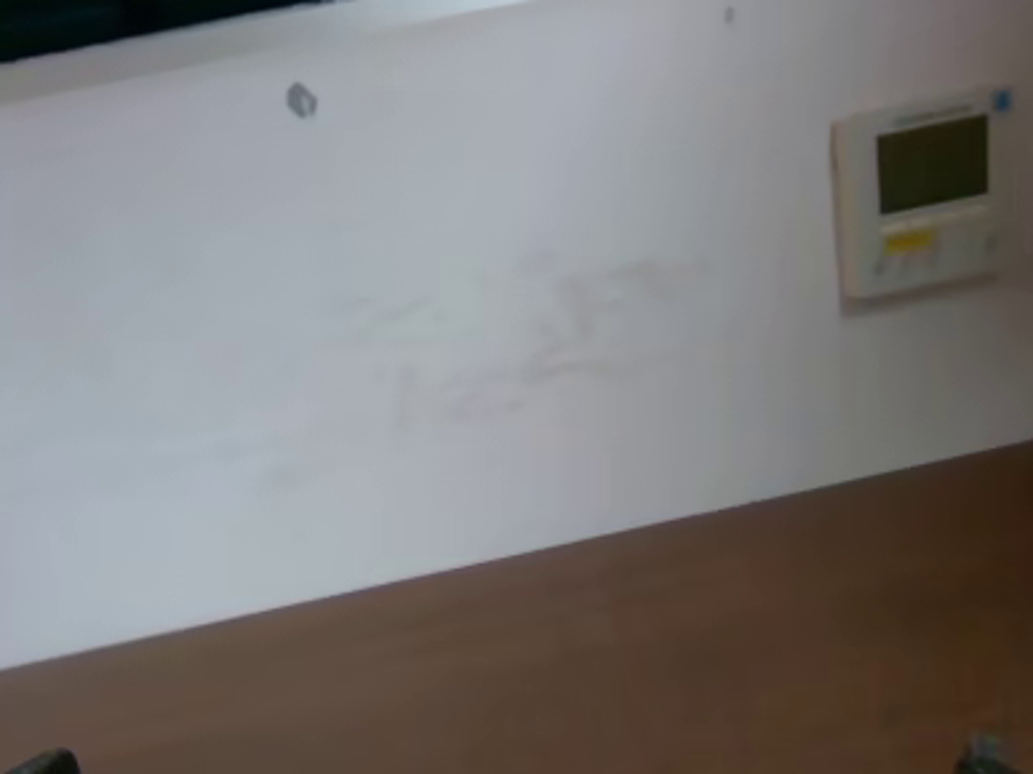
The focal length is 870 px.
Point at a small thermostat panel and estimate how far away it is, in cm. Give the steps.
Location: (924, 196)
Edge pixels: (920, 101), (933, 285)
Span in pixels = √((933 − 920)² + (285 − 101)²) = 184 px
True span ≈ 12.9 cm
Distance from the camera = focal length × true span / span in pixels = 870 × 12.9 / 184 = 61.0 cm
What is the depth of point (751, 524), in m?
0.634
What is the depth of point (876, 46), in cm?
58.5
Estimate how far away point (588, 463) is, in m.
0.650
